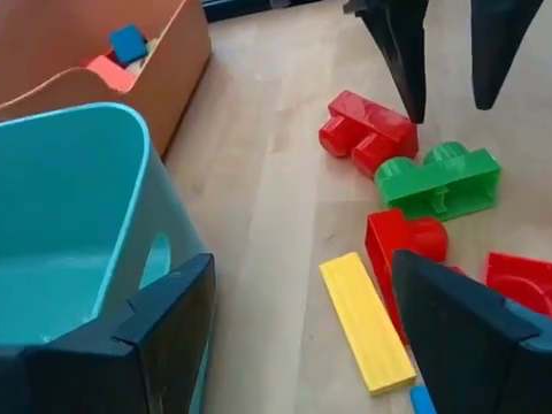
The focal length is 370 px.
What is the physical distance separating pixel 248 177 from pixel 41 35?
0.959 ft

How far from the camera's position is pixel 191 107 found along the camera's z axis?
367 mm

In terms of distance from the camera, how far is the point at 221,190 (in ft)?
0.955

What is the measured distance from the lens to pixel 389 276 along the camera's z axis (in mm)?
188

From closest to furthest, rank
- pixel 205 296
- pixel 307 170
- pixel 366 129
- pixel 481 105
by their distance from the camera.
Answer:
1. pixel 205 296
2. pixel 481 105
3. pixel 366 129
4. pixel 307 170

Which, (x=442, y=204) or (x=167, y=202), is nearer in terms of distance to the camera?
(x=167, y=202)

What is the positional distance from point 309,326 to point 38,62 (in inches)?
15.15

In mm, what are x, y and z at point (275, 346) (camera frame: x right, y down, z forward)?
(-1, 79, 210)

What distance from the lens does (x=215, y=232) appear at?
0.268 meters

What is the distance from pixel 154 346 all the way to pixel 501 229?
21.3 cm

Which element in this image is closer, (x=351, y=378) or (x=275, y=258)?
(x=351, y=378)

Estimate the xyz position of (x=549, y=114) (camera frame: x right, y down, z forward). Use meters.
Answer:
(0.181, -0.062, 0.251)

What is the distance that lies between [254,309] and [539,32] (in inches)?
12.06

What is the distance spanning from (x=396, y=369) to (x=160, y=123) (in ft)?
0.838

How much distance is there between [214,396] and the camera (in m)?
0.202

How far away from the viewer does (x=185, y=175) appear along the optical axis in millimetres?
312

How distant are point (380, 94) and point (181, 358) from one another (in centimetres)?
28.1

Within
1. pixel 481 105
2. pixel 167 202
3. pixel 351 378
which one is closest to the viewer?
pixel 167 202

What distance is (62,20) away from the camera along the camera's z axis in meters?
0.403

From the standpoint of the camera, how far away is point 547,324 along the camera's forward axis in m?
0.064

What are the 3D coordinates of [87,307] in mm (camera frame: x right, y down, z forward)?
(-133, 71, 257)

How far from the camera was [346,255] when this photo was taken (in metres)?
0.214

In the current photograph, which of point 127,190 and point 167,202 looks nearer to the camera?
point 167,202
